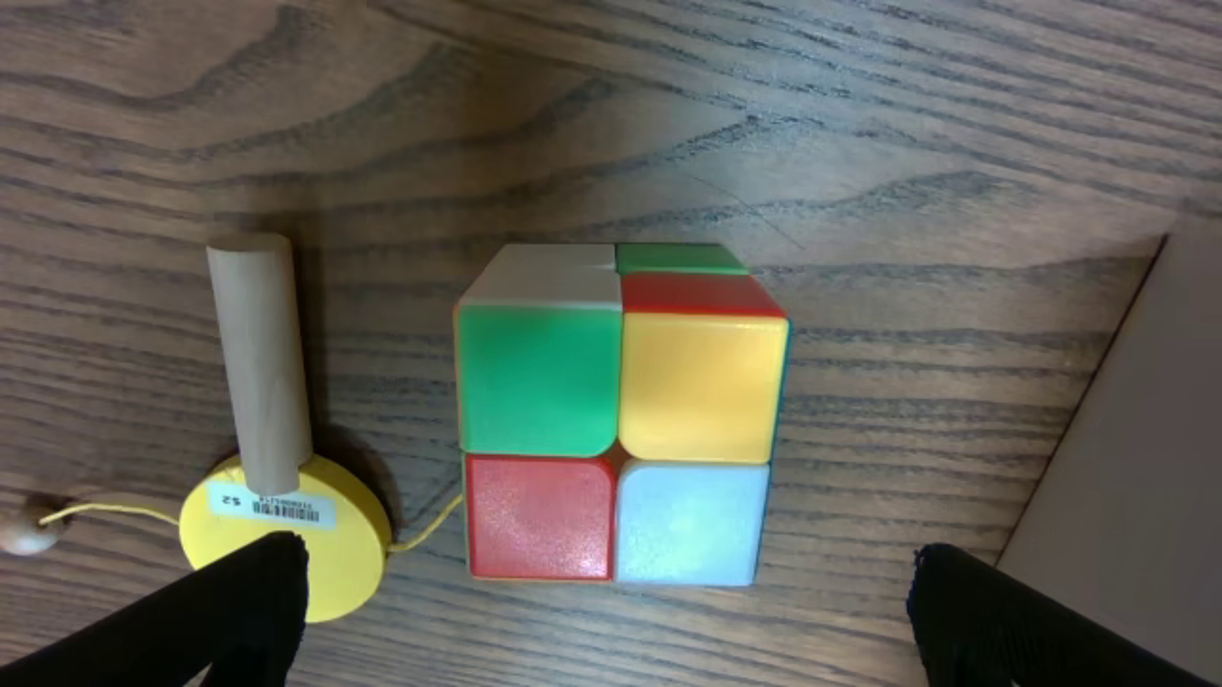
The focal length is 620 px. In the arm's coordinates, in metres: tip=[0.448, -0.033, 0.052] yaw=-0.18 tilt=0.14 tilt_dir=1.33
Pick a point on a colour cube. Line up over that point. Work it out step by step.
Colour cube: pixel (621, 340)
Spot straight below the gripper: (606, 538)
Error right in the image ≈ 0.002 m
Error up in the image ≈ 0.034 m
Image right, in the arm's axes = (cos(yaw), sin(yaw)) = (cos(-0.18), sin(-0.18)) = (0.984, -0.179)
Image up, in the arm's axes = (-sin(yaw), cos(yaw)) = (0.179, 0.984)
Move = error right × image right + error up × image up = 0.002 × (0.984, -0.179) + 0.034 × (0.179, 0.984) = (0.008, 0.033) m
New position = tip + move = (0.448, -0.033) + (0.008, 0.033) = (0.456, 0.000) m
Length of the move = √(0.008² + 0.033²) = 0.034 m
Lined up already (within 0.02 m)? 0.034 ≥ 0.02, so no
